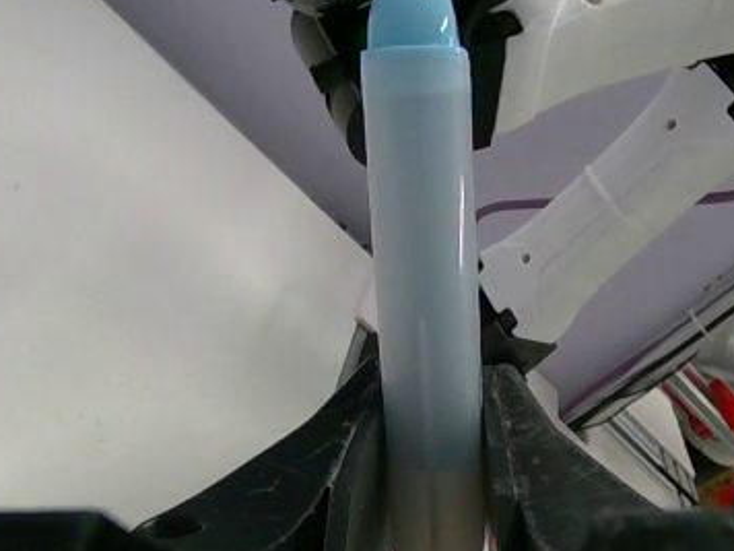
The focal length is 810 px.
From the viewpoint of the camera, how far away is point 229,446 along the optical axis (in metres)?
0.482

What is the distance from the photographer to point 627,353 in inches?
34.38

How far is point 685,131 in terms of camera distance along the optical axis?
43.5cm

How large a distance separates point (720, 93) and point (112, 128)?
42.4 centimetres

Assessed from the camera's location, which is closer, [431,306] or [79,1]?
[431,306]

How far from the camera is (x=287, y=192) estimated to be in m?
0.764

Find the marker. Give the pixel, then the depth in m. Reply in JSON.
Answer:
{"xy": [421, 234], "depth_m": 0.110}

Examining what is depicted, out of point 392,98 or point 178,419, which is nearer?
point 392,98

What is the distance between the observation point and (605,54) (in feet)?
1.105

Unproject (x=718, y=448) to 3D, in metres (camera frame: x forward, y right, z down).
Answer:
(1.386, 0.634, 0.314)

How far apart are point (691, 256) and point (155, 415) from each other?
0.589m

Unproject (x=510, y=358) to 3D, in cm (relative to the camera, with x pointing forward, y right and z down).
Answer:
(52.5, 9.5, 5.4)

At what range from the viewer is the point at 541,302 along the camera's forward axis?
50.2 cm

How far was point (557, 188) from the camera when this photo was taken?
80.4 centimetres

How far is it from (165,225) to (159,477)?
0.212 metres

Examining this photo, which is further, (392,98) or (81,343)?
(81,343)

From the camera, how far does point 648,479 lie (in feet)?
3.104

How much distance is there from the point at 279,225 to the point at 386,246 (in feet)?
1.977
